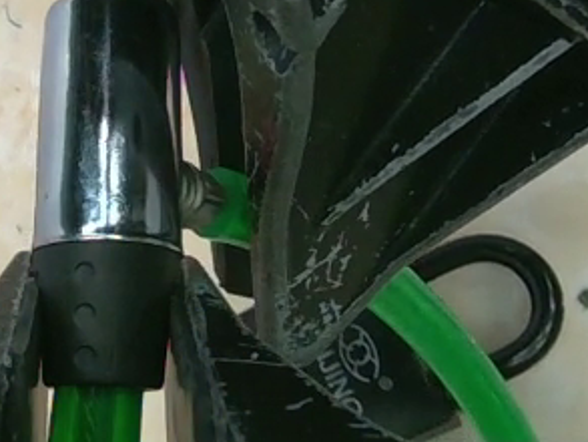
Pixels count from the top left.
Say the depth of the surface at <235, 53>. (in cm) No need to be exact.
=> 12 cm
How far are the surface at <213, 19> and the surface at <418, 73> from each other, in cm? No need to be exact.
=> 3 cm
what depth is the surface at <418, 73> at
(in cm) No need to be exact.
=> 14 cm
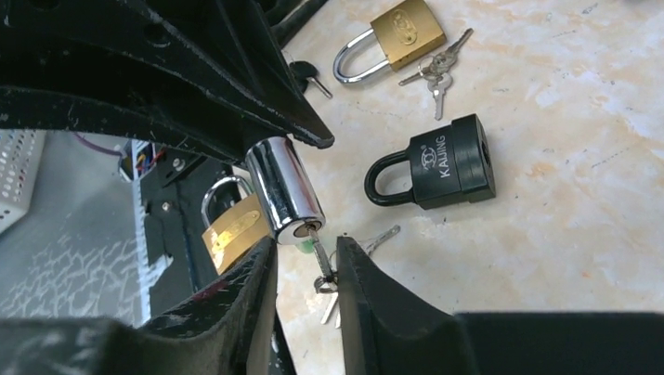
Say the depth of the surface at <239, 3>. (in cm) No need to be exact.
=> 18 cm
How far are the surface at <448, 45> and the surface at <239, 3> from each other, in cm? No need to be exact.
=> 21 cm
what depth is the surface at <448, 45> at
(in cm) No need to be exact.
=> 34 cm
